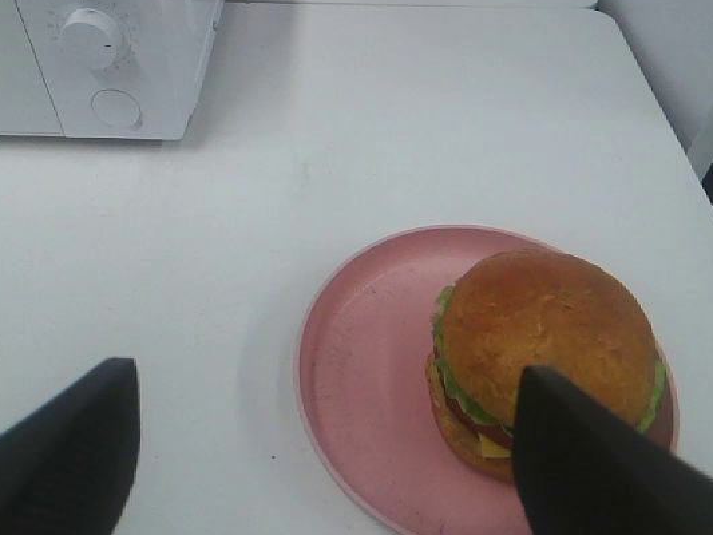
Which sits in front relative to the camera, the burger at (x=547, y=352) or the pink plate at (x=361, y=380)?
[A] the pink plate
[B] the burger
B

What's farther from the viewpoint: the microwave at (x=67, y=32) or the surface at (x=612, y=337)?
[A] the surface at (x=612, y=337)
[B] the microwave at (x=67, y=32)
B

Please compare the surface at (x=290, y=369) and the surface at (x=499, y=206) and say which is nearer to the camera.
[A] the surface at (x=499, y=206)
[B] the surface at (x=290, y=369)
B

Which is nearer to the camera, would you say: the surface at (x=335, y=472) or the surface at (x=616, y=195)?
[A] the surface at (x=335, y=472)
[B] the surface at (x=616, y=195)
A

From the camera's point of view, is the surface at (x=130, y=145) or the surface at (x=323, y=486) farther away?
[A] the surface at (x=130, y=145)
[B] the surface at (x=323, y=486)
A

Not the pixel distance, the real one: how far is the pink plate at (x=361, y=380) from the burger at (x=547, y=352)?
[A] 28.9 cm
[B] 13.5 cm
B

